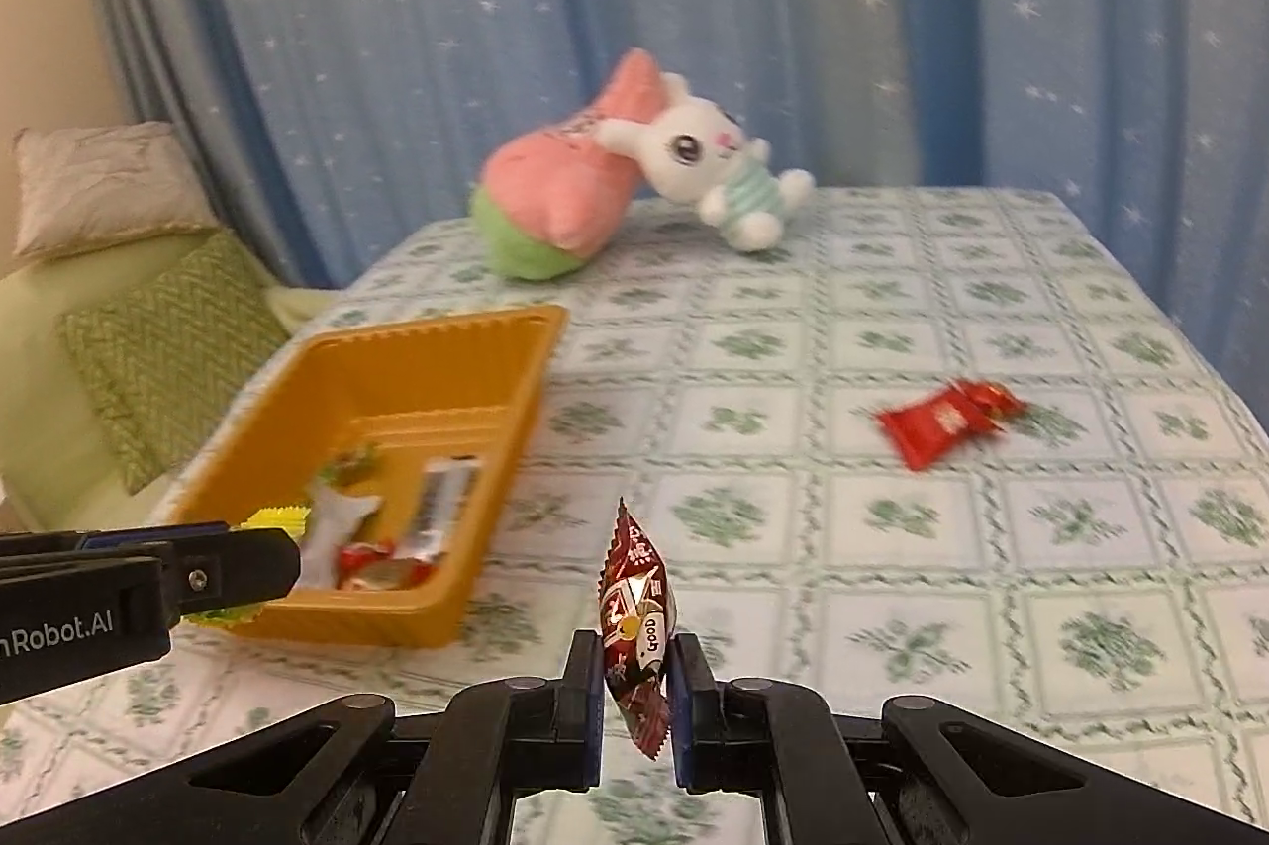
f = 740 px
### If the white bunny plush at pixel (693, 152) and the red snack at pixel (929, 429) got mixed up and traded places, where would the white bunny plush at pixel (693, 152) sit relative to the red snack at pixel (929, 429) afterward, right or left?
right

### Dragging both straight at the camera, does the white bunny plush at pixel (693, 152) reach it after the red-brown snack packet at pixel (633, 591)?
yes

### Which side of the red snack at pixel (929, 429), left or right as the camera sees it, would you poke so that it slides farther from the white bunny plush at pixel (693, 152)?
left

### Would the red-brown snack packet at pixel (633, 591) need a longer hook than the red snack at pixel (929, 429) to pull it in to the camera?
no

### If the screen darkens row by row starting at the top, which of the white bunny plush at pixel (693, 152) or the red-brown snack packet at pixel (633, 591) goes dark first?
the white bunny plush

